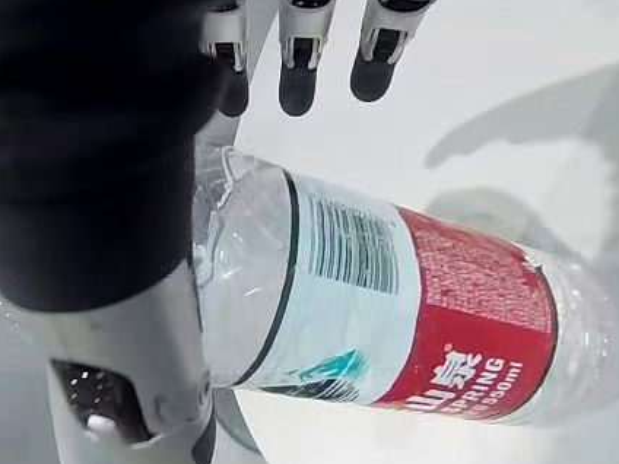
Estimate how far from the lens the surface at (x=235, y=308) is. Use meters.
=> roughly 0.100 m
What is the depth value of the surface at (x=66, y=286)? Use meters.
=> roughly 0.057 m
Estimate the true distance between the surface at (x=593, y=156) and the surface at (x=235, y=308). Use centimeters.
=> roughly 15.8 cm
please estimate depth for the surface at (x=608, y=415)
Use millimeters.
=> roughly 155 mm
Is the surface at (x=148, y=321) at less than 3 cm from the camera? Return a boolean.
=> false
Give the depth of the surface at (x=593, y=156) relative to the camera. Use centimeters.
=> roughly 18.7 cm
